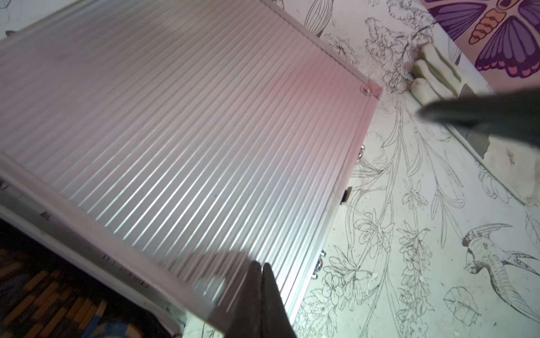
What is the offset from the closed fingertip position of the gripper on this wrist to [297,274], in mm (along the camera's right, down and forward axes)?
(19, 3, 5)

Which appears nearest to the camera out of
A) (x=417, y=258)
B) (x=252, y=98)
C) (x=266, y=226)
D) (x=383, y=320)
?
(x=266, y=226)

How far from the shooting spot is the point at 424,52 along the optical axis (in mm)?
302

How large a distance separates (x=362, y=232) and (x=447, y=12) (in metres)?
0.52

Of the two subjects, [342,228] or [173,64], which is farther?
[342,228]

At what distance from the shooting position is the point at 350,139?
5.38 inches

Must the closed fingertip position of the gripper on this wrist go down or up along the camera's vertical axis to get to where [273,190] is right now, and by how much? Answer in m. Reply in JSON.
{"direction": "up", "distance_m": 0.037}

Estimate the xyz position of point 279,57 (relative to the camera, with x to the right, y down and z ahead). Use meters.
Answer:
(0.013, -0.076, 0.141)

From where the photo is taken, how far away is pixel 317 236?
11.0 cm

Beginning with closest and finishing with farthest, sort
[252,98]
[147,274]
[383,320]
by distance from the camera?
[147,274] → [252,98] → [383,320]

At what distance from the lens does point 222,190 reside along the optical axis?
0.330 feet

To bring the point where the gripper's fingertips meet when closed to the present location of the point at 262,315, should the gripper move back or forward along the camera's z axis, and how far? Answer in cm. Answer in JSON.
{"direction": "back", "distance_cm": 3.2}

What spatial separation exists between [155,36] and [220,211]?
0.11 metres

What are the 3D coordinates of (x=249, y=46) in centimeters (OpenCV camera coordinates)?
(-0.9, -8.0, 13.5)

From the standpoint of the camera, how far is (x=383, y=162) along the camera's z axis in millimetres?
223

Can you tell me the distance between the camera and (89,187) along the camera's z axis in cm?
8.5

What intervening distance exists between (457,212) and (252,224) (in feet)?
0.92

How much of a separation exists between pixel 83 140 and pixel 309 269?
128 millimetres

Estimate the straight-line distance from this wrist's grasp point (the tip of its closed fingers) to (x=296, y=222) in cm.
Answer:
3.1

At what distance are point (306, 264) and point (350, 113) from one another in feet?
0.35

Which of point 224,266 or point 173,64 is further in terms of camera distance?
point 173,64

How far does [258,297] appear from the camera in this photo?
73 mm

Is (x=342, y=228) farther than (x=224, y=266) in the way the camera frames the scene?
Yes

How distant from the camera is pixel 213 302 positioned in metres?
0.09

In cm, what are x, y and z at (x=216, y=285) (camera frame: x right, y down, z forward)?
(-2.1, 5.2, 8.7)

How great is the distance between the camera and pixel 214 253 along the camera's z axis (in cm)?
9.1

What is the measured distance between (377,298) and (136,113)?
0.23m
